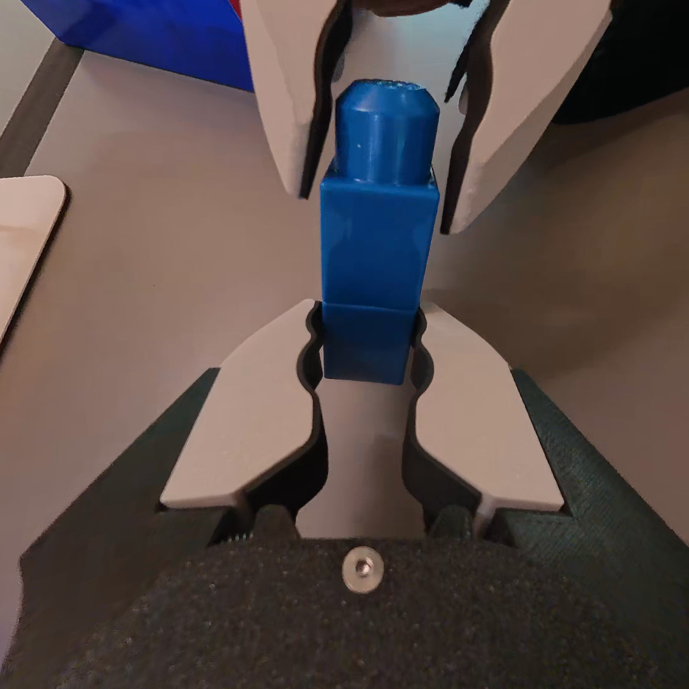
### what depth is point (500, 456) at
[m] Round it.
0.07 metres or so.

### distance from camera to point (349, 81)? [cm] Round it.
About 27 centimetres.

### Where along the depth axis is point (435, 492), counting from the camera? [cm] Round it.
Depth: 7 centimetres.

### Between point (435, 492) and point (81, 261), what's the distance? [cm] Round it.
It comes to 30 centimetres.

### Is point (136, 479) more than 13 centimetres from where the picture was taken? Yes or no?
no

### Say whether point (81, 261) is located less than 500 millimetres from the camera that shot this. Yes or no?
yes

